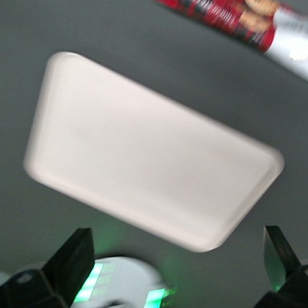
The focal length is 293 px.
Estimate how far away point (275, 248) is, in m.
0.122
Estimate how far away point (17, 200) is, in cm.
57.0
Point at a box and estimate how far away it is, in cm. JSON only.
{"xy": [240, 14], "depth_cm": 32.6}
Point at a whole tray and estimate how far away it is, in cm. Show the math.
Position in the image: (151, 150)
Endpoints: (36, 107), (249, 210)
Span in the image = √((249 - 36)² + (210 - 107)²) = 237 px
Physical span ≈ 39.9 cm
Depth = focal length · physical span / span in the image = 293 · 39.9 / 237 = 49.3 cm
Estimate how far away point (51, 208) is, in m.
0.570
